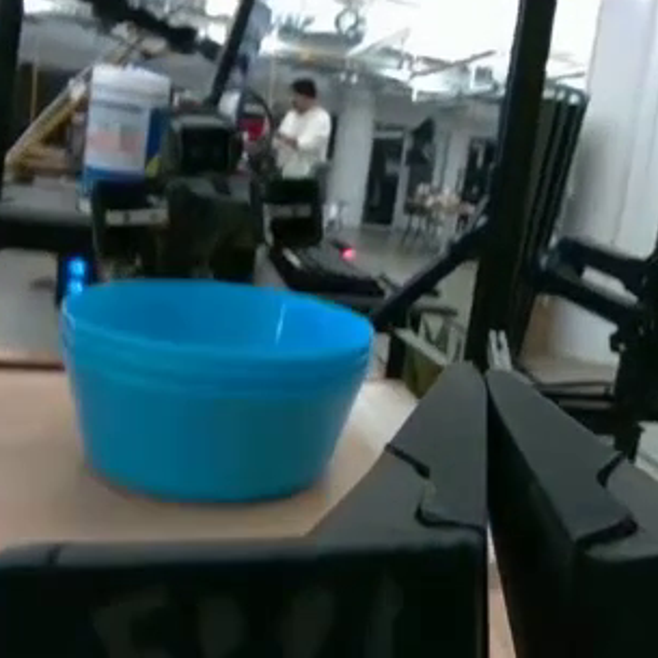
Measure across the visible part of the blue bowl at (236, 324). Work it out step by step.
Actual size ≈ 12.9 cm
Edge pixels: (63, 316), (371, 331)
Apparent size = √((371 - 63)² + (331 - 316)²) = 308 px
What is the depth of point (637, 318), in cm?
95.8
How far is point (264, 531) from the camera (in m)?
0.251
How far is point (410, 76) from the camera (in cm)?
418.5
